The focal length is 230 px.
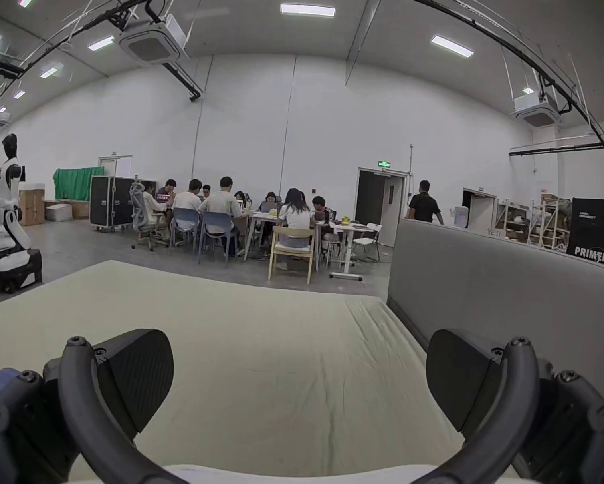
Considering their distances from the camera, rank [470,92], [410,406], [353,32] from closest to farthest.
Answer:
[410,406] < [353,32] < [470,92]

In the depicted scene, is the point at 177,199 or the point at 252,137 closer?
the point at 177,199

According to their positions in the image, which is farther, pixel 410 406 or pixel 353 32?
pixel 353 32

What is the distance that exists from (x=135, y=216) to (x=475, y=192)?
9329 millimetres

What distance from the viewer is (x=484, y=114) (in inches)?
220.62

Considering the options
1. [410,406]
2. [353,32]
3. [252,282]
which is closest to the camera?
[410,406]

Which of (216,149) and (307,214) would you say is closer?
(307,214)

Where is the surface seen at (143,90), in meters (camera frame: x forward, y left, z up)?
(5.187, 5.328, 4.953)

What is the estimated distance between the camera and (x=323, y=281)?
315.5cm

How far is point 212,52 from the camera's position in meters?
4.960

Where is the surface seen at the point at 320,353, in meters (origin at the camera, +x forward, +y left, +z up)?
(0.793, -0.071, -0.419)

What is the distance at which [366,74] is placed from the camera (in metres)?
5.386

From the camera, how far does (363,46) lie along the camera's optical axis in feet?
14.626

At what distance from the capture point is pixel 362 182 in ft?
21.201

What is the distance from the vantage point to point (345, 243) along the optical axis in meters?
4.153

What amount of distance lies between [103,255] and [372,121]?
6.983m

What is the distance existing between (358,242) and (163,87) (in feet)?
24.375

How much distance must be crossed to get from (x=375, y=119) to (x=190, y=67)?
5998 mm

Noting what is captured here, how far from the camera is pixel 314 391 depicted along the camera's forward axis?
59.5cm

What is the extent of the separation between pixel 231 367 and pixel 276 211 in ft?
11.667

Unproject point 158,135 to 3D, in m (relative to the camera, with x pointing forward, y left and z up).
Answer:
(5.544, 4.401, 3.178)

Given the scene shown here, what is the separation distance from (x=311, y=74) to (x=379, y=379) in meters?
7.071

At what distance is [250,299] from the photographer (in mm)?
1193
